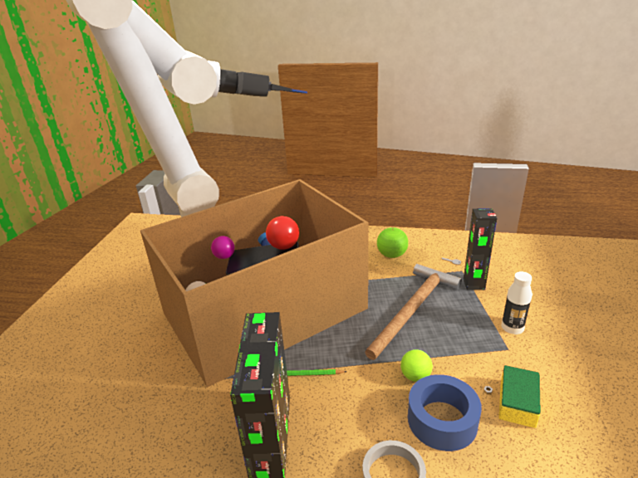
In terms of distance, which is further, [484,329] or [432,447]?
[484,329]

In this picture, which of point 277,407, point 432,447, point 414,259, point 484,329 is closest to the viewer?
point 277,407

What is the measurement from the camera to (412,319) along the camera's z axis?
3.374ft

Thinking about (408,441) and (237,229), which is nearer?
(408,441)

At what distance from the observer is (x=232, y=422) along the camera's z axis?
0.831 meters

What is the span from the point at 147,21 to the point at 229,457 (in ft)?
2.809

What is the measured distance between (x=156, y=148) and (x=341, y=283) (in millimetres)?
530

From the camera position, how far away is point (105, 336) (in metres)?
1.033

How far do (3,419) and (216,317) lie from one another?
430 mm

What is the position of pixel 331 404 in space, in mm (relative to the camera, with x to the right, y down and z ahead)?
(23, 293, 854)

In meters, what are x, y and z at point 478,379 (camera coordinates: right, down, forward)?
(0.291, 0.258, 0.885)

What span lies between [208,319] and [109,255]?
619 millimetres

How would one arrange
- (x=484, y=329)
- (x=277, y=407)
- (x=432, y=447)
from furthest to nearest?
(x=484, y=329) → (x=432, y=447) → (x=277, y=407)

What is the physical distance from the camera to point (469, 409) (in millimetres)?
774

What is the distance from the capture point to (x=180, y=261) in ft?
3.436

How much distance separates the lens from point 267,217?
3.698ft

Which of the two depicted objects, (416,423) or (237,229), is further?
(237,229)

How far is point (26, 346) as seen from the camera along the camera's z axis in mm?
1019

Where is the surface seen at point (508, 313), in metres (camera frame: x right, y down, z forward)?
(0.378, 0.148, 0.963)

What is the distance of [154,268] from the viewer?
0.968m

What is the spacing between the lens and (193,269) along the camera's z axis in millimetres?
1073

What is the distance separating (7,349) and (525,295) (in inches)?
41.92

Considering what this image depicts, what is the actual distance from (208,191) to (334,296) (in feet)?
1.409
